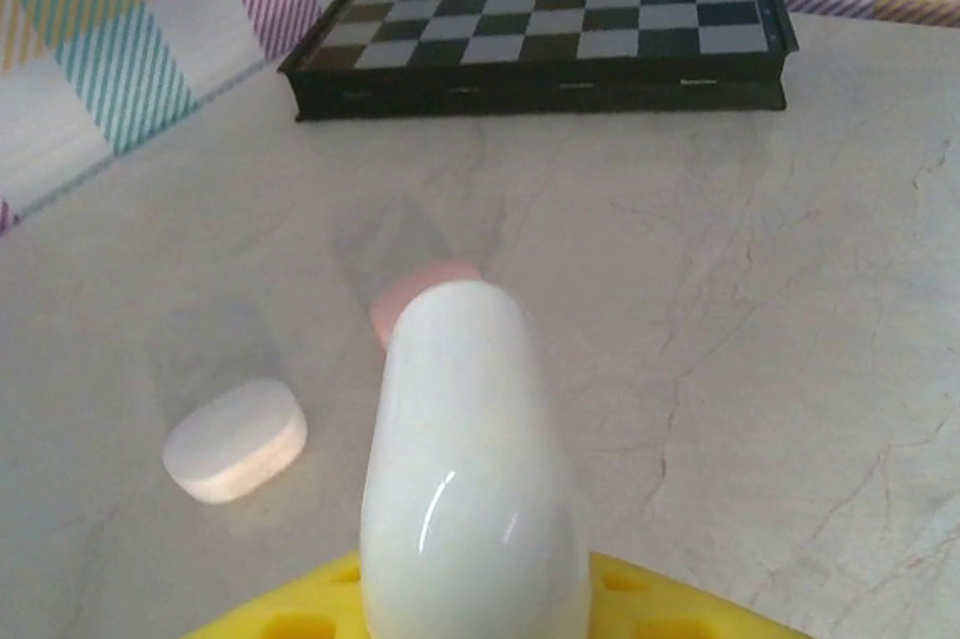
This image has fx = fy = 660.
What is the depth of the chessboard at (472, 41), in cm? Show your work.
Real size ≈ 35.0 cm
Edge pixels: (292, 55), (786, 19)
Size in pixels = √((786 - 292)² + (55 - 19)²) = 495 px
Depth = focal length · real size / size in pixels = 660 · 35.0 / 495 = 46.7 cm
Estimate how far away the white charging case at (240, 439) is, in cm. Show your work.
Real size ≈ 5.7 cm
Edge pixels: (175, 483), (296, 402)
Size in pixels = √((296 - 175)² + (483 - 402)²) = 146 px
Depth = focal length · real size / size in pixels = 660 · 5.7 / 146 = 25.8 cm
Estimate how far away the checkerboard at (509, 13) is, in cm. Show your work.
Real size ≈ 34.0 cm
Edge pixels: (328, 20), (773, 5)
Size in pixels = √((773 - 328)² + (20 - 5)²) = 445 px
Depth = focal length · real size / size in pixels = 660 · 34.0 / 445 = 50.4 cm
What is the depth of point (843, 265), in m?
0.332
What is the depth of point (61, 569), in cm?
27.0
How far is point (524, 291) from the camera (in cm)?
34.8
